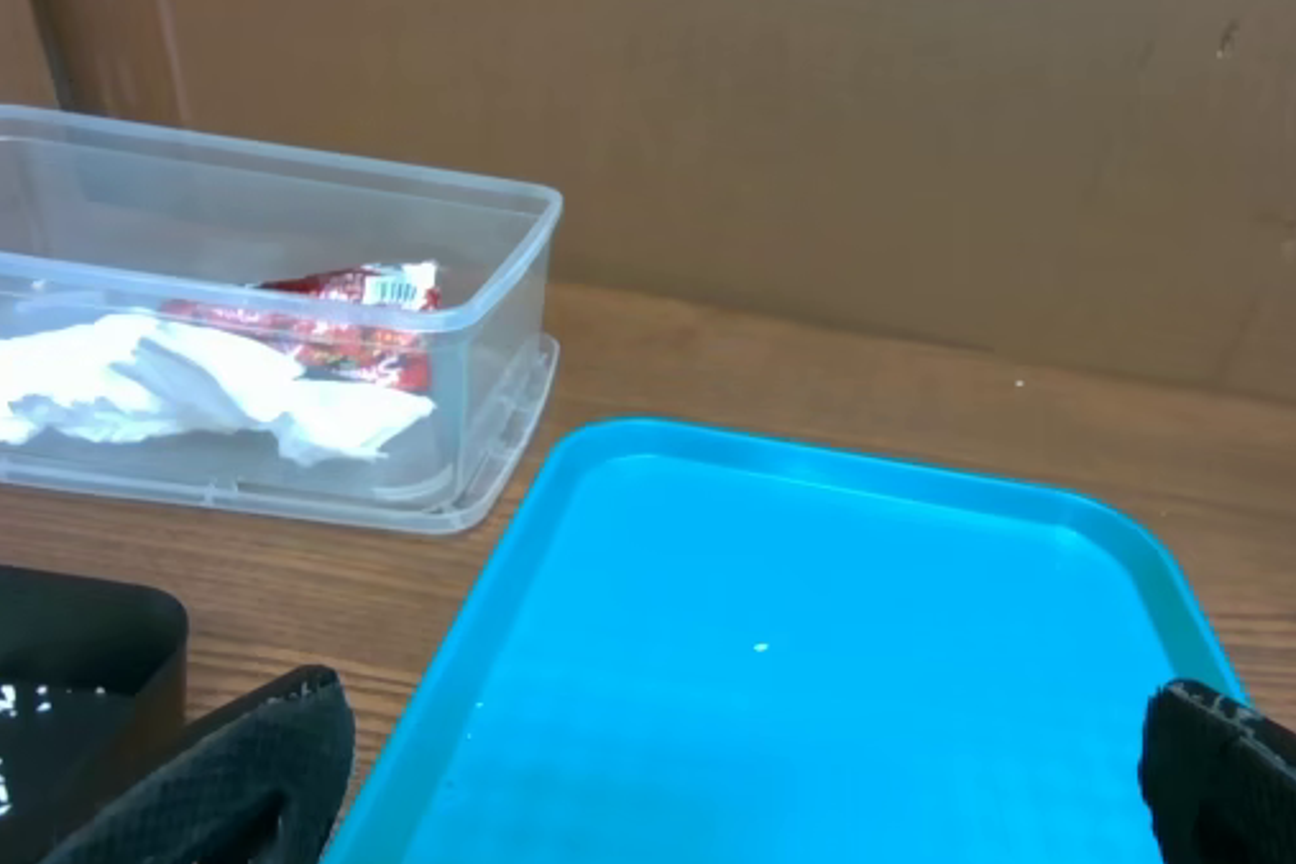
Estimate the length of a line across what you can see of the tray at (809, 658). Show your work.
True size ≈ 30.8 cm
Edge pixels: (443, 648), (1218, 648)
Apparent size = 1218 - 443 = 775 px
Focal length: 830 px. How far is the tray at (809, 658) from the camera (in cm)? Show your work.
Distance = focal length * true size / apparent size = 830 * 30.8 / 775 = 33.0 cm
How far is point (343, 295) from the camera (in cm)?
43.8
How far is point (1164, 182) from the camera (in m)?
0.545
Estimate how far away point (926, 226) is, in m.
0.571
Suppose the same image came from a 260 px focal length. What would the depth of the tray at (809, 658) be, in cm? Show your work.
Distance = focal length * true size / apparent size = 260 * 30.8 / 775 = 10.3 cm
